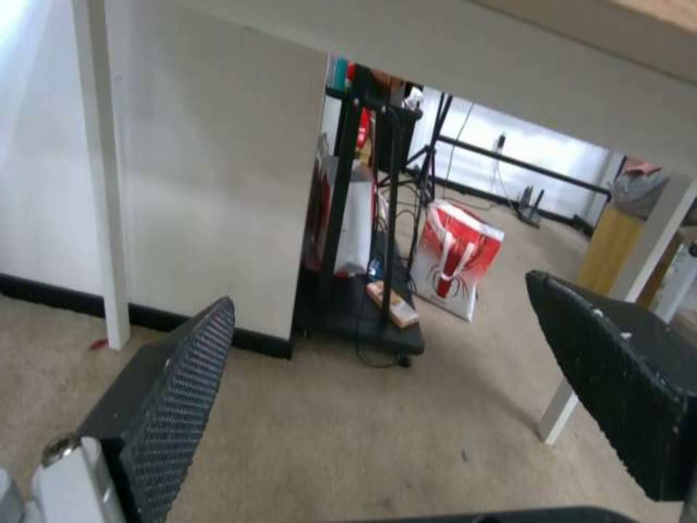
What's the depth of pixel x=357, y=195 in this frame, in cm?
108.0

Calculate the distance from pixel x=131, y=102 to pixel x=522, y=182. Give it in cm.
289.4

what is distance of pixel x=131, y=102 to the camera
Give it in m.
0.750

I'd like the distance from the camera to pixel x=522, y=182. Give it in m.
2.912

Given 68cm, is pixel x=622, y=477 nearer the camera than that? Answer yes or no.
no

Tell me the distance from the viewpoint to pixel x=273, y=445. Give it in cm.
79.3

